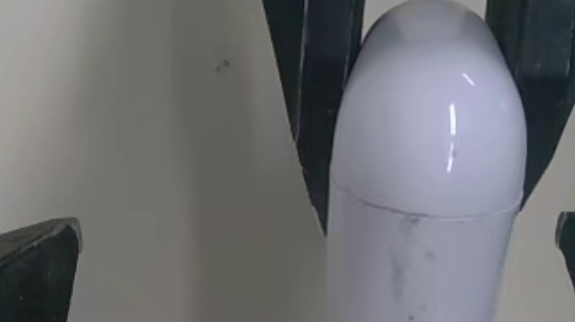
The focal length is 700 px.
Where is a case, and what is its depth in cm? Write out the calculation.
Position in the image: (426, 221)
Edge pixels: (330, 192), (518, 207)
Size in the image = sqrt((518 - 330)^2 + (207 - 192)^2) = 189 px
Physical size: about 2.2 cm
Distance from the camera = focal length * physical size / size in the image = 700 * 2.2 / 189 = 8.1 cm
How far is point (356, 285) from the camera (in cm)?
8.1
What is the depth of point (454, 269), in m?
0.080
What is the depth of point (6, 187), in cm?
16.5
